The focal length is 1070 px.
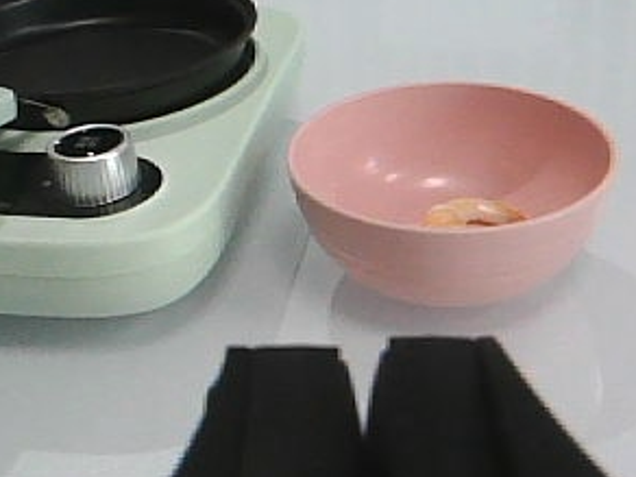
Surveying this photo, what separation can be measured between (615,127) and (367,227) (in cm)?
23.7

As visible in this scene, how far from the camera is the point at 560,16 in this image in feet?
2.35

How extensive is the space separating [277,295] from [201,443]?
35.3 centimetres

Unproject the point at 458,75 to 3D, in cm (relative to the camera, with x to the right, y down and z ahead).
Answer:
(8.5, -9.9, 64.0)

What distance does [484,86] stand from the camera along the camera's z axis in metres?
0.48

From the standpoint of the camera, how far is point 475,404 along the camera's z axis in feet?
0.35

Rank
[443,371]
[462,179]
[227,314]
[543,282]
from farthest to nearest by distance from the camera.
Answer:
[462,179], [227,314], [543,282], [443,371]

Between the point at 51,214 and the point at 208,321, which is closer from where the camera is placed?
the point at 51,214

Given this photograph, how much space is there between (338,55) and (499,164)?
0.22m

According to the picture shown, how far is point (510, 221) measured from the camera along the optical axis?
1.521 feet

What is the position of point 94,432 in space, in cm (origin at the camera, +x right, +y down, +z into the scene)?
(-7.8, 6.7, 38.8)

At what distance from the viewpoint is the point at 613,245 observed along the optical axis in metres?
0.47

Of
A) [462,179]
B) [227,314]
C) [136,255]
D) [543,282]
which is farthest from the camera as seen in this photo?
[462,179]

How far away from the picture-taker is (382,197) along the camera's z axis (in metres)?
0.47

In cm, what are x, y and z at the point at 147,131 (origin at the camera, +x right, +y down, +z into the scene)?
(-7.3, -4.6, 45.7)

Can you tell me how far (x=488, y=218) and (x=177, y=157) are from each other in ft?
0.45

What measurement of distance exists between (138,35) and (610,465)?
13.17 inches

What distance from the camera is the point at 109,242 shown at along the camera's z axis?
0.39 meters

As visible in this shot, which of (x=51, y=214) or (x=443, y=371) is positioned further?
(x=51, y=214)

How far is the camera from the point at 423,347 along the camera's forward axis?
11.6cm

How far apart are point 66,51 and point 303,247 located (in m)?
0.18

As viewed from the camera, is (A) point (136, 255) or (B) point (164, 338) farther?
(B) point (164, 338)

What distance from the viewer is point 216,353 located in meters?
0.42
